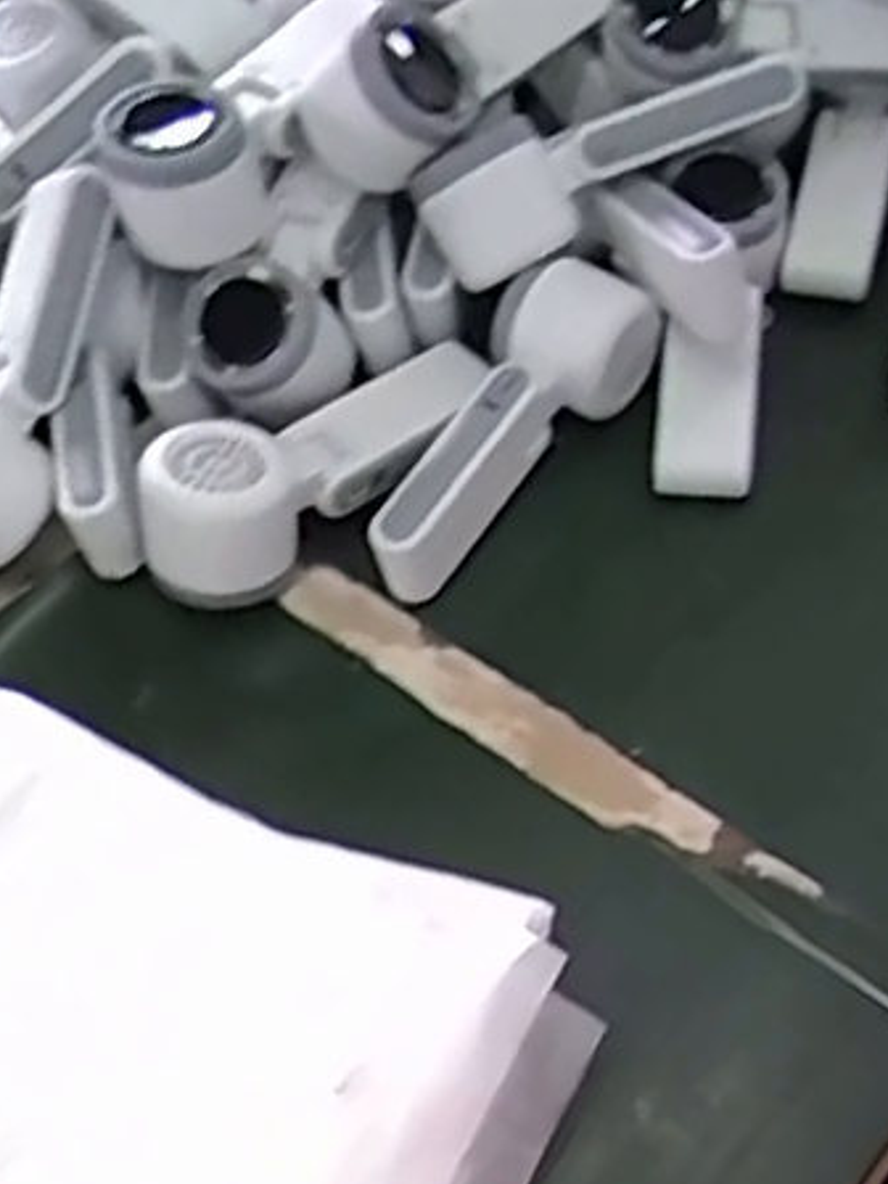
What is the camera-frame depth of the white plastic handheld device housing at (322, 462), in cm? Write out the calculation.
Edges: (135, 482), (487, 373)
Physical size across the line of sight ≈ 15.2 cm
Size in pixels = √((487 - 135)² + (482 - 373)²) = 368 px
Focal length ≈ 1480 px
Distance from the camera = focal length × physical size / size in pixels = 1480 × 15.2 / 368 = 61.1 cm
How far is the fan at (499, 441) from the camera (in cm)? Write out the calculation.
Edges: (609, 271), (408, 606)
Physical size across the line of sight ≈ 16.4 cm
Size in pixels = √((609 - 408)² + (606 - 271)²) = 391 px
Distance from the camera = focal length × physical size / size in pixels = 1480 × 16.4 / 391 = 62.1 cm
